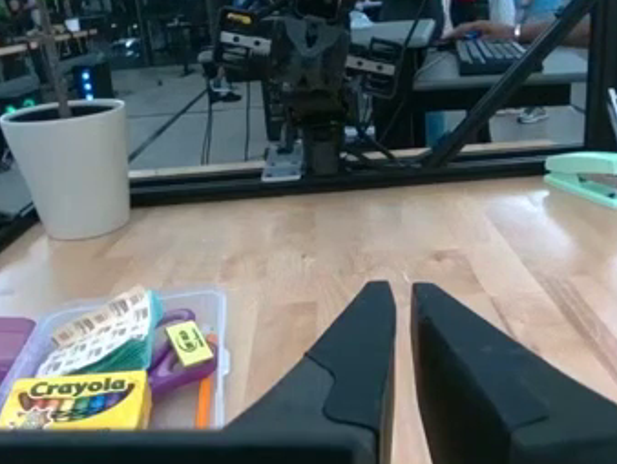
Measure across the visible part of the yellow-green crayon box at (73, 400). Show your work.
True span ≈ 7.7 cm
Opposite edges: (6, 400), (150, 400)
Apparent span = 150 − 6 = 144 px
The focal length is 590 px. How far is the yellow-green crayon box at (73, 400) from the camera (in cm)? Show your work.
Distance from the camera = focal length × true span / apparent span = 590 × 7.7 / 144 = 31.5 cm
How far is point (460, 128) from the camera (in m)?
0.78
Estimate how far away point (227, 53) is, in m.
0.57
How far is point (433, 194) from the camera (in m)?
0.73
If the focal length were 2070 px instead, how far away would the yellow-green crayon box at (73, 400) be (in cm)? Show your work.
Distance from the camera = focal length × true span / apparent span = 2070 × 7.7 / 144 = 110.7 cm
